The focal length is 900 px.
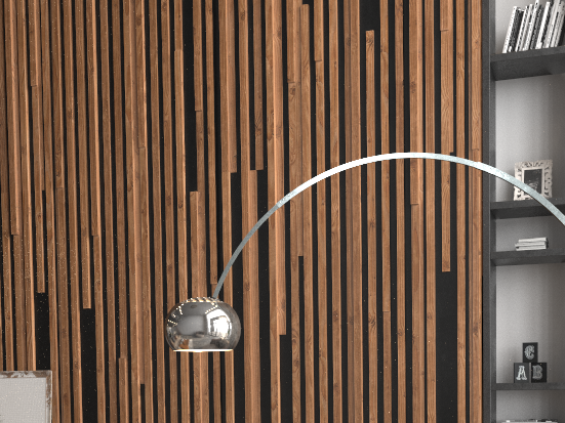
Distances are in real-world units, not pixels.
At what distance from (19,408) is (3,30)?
2.46 meters

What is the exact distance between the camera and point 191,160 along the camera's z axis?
5.70 metres

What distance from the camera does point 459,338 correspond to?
4.96 m

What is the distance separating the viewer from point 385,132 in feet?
17.4

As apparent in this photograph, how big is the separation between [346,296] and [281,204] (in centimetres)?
149

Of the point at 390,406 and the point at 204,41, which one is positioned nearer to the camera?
the point at 390,406

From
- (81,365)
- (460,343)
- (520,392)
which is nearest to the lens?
(460,343)

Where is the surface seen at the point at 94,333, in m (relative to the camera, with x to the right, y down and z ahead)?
(-1.20, 0.76, 5.73)

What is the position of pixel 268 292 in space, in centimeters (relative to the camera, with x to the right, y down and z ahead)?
(-9, 47, 540)

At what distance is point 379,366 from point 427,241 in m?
0.75

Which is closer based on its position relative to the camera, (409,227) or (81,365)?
(409,227)

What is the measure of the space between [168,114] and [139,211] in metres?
0.61

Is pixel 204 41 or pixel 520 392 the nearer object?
pixel 520 392

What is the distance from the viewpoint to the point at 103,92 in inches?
235

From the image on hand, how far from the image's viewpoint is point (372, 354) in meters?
5.11

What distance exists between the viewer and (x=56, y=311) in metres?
5.85

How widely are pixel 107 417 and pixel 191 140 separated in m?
1.80

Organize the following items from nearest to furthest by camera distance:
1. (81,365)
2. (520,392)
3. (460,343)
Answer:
(460,343) → (520,392) → (81,365)

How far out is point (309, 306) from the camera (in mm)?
5266

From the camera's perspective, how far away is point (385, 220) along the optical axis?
5.22 m

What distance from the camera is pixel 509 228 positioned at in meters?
5.48

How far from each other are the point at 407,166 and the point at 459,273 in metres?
0.68

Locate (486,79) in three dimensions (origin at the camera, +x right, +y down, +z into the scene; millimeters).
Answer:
(1147, -718, 5343)
